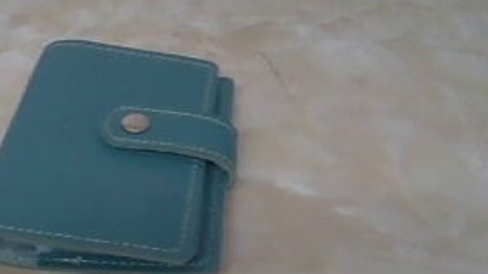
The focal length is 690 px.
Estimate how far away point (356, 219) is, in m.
0.240
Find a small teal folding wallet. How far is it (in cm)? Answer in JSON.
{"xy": [114, 168], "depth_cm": 23.0}
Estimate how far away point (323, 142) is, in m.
0.268
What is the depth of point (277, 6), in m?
0.337
